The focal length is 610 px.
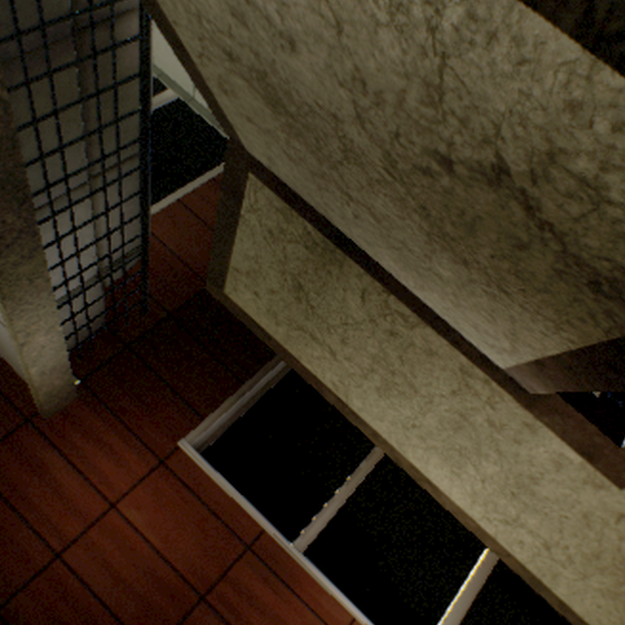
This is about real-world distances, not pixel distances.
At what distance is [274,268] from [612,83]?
4114 mm

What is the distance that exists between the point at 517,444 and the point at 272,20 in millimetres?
3418

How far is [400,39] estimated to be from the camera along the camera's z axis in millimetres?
1319

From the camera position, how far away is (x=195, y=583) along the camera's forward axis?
4741 mm

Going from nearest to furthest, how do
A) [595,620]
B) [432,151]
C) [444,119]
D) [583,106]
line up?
1. [583,106]
2. [444,119]
3. [432,151]
4. [595,620]

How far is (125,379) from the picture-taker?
5438 millimetres

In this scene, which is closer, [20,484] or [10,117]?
[10,117]

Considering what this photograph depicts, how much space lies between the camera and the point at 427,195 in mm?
2073

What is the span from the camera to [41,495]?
15.8 ft

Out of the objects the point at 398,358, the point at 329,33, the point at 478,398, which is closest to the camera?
the point at 329,33

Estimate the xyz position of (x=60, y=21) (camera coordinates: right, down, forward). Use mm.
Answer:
(-1144, -1325, 2859)

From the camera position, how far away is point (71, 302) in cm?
467

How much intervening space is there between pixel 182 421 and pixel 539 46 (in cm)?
480

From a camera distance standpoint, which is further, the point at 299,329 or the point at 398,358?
the point at 299,329

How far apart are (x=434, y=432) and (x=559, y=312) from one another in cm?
301

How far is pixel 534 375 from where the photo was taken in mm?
3230

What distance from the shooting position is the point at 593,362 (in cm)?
221

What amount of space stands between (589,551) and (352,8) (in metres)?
4.39

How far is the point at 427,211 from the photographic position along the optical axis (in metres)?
2.22

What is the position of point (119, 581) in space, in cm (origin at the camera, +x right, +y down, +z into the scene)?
(-143, 202, 463)

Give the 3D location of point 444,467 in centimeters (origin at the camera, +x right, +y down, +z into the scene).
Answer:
(112, 130, 509)

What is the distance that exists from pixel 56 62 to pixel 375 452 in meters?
4.12

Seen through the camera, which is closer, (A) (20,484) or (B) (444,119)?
(B) (444,119)
